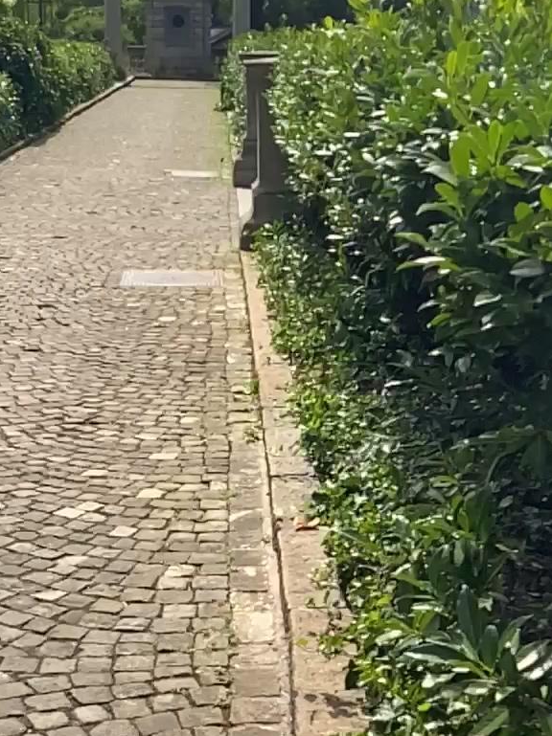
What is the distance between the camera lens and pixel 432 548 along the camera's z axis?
8.77 ft

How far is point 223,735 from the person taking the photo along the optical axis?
337 cm

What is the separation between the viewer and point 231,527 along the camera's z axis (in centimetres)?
470

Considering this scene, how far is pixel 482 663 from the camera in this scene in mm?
2553
